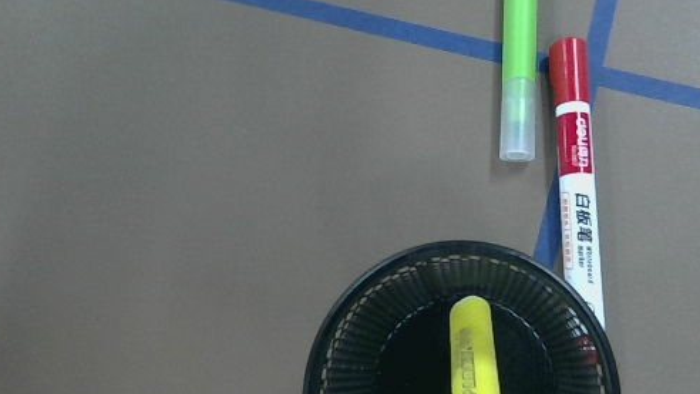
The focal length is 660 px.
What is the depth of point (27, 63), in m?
0.322
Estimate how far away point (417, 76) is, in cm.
31.1
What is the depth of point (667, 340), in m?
0.282
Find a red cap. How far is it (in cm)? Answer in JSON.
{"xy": [568, 51], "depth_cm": 29.6}
